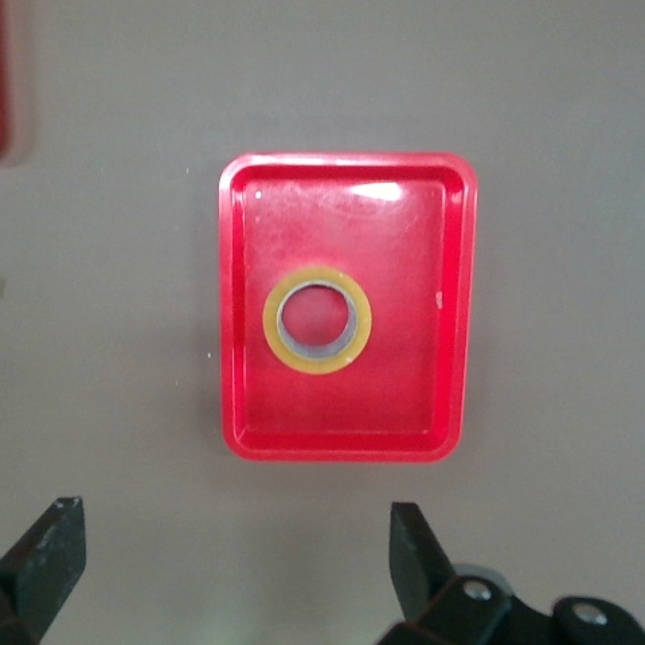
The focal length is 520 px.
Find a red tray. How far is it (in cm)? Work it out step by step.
Position in the image: (387, 221)
Endpoints: (348, 155), (348, 460)
Apparent span = 460 - 155 = 305 px
Actual span: about 32.8 cm
Depth = focal length * actual span / apparent span = 520 * 32.8 / 305 = 55.9 cm
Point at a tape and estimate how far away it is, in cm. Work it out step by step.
Position in the image: (309, 359)
Endpoints: (317, 266), (317, 374)
Apparent span = 374 - 266 = 108 px
Actual span: about 11.8 cm
Depth = focal length * actual span / apparent span = 520 * 11.8 / 108 = 56.8 cm
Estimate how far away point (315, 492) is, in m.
0.621
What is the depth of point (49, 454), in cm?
62.2
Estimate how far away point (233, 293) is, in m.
0.554
